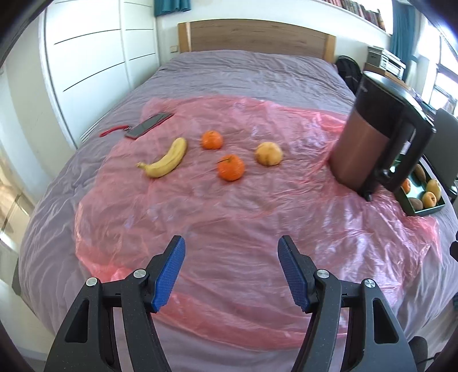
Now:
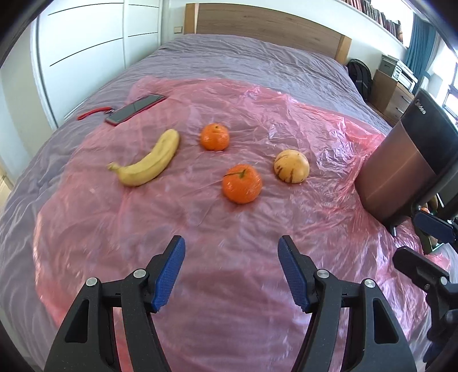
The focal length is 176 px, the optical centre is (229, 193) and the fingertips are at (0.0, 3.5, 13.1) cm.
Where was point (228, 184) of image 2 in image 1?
[220, 168]
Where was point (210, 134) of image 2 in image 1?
[207, 138]
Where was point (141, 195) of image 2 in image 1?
[162, 181]
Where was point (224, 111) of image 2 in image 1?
[218, 120]
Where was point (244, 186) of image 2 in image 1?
[231, 168]
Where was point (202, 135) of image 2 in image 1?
[202, 139]
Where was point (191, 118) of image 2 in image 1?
[193, 129]
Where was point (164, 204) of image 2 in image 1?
[179, 185]
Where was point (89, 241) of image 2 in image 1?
[125, 213]
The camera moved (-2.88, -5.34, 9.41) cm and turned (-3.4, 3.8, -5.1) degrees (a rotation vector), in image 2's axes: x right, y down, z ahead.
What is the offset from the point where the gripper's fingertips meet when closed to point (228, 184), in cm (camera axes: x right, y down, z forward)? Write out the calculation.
Same point in image 1: (220, 168)
Lens distortion: small
Without the rotation = (220, 168) rotated by (3.4, -3.8, 5.1) degrees = (211, 156)
Parallax in y = 156 − 184 = -28 px
Pixels from centre = 156 − 193 = -37 px
Depth = (focal length × move down − pixels from centre × move ahead) / parallax = (176 × (-5.34) − (-37) × 9.41) / (-28) = (-939.84 − (-348.17)) / (-28) = -591.67 / (-28) = 21.1 cm
Right of the camera = (x − centre x) × depth / focal length = (228 − 229) × 21.1 / 176 = -0.1 cm
Down from the camera = (y − centre y) × depth / focal length = (184 − 193) × 21.1 / 176 = -1.1 cm
Offset = (right, down, depth) − fingertips = (-0.1, -1.1, 21.1) − (0.0, 3.5, 13.1) = (-0.1, -4.6, 8.0) cm
Between the fingers? no
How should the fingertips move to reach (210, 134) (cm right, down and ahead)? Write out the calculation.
Same point in image 1: (207, 138)
Lens distortion: small
Without the rotation = (207, 138) rotated by (3.4, -3.8, 5.1) degrees = (200, 123)
Parallax in y = 123 − 134 = -11 px
Pixels from centre = 123 − 193 = -70 px
Depth = (focal length × move down − pixels from centre × move ahead) / parallax = (176 × (-5.34) − (-70) × 9.41) / (-11) = (-939.84 − (-658.7)) / (-11) = -281.14 / (-11) = 25.6 cm
Right of the camera ≈ -3.0 cm
Down from the camera ≈ -8.8 cm
Offset = (right, down, depth) − fingertips = (-3.0, -8.8, 25.6) − (0.0, 3.5, 13.1) = (-3.0, -12.3, 12.5) cm
Between the fingers? no
